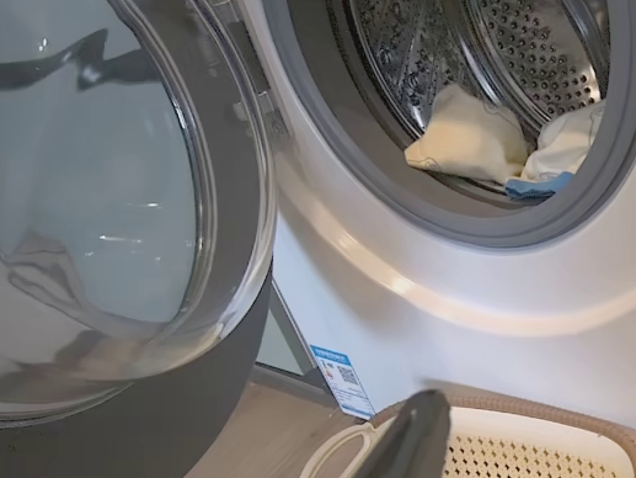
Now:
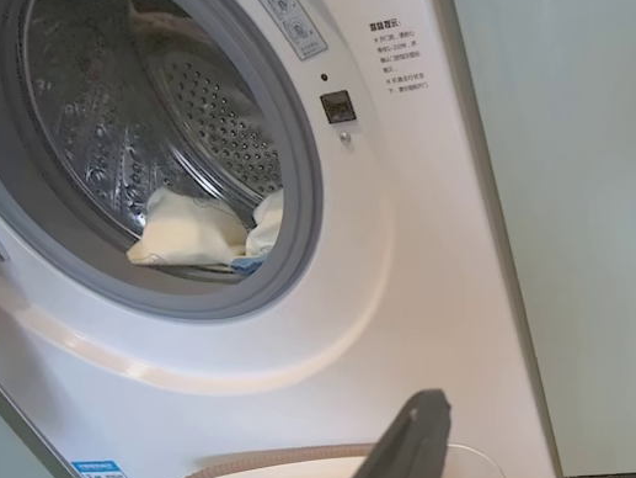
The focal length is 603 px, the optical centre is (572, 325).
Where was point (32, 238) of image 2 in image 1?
[318, 115]
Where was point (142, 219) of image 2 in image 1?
[418, 113]
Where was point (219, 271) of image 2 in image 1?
[491, 190]
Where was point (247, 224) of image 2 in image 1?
[529, 142]
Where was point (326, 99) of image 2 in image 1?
out of view
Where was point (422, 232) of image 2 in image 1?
out of view
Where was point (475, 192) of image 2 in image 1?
out of view
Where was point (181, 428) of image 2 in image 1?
[416, 343]
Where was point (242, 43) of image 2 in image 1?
out of view
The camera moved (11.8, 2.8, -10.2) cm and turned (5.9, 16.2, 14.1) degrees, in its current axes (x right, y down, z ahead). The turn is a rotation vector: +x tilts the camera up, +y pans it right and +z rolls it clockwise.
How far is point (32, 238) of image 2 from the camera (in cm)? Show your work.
In image 1: (318, 115)
Lens distortion: too large to triangulate
Depth ≈ 54.9 cm
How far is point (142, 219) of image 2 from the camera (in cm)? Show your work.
In image 1: (418, 113)
Lens distortion: too large to triangulate
Depth ≈ 63.5 cm
